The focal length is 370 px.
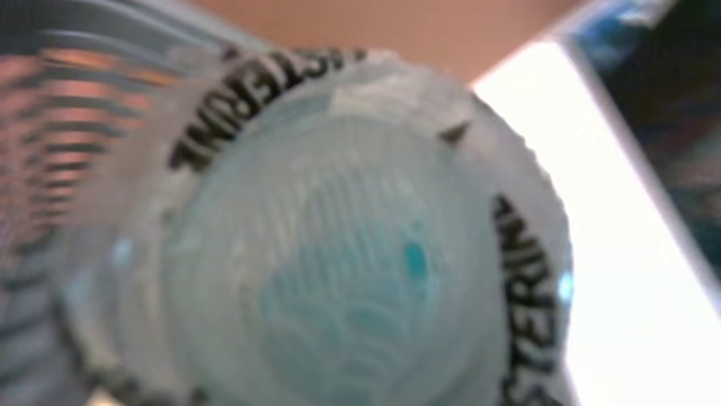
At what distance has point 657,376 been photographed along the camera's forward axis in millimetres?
491

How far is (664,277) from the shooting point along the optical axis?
506mm

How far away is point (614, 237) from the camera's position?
1.798ft

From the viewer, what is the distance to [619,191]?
1.833ft

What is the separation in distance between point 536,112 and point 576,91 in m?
0.07

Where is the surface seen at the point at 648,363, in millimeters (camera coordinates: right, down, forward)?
(393, 221, 499)

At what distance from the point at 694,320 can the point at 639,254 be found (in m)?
0.10

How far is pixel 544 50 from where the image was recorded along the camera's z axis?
0.67m

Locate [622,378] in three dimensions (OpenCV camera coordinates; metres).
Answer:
(0.368, 0.248, 0.514)

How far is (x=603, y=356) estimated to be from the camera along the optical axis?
1.739ft

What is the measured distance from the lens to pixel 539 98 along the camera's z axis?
0.66m

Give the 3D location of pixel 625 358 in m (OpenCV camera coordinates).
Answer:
(0.373, 0.220, 0.514)

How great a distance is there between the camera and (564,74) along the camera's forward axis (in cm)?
63.9

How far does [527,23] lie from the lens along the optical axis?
0.65m
